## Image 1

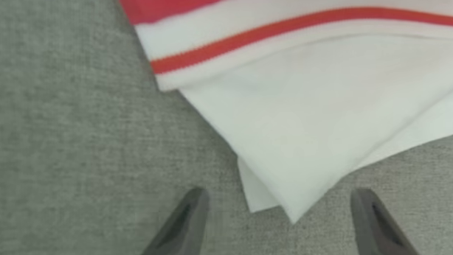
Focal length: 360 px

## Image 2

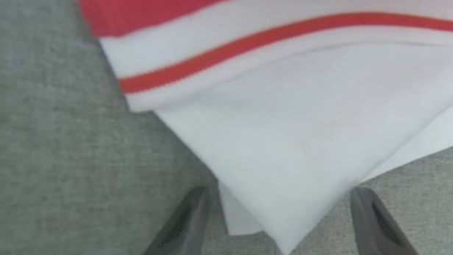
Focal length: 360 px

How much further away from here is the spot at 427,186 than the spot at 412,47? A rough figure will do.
3 cm

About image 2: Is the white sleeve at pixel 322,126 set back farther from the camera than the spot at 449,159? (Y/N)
N

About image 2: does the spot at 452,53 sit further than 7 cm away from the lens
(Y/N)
Y

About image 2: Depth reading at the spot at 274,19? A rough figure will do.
8 cm

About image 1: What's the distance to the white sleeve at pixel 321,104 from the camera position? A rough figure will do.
10 cm

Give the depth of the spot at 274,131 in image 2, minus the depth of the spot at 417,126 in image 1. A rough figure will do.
-4 cm

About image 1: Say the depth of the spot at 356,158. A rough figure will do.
10 cm

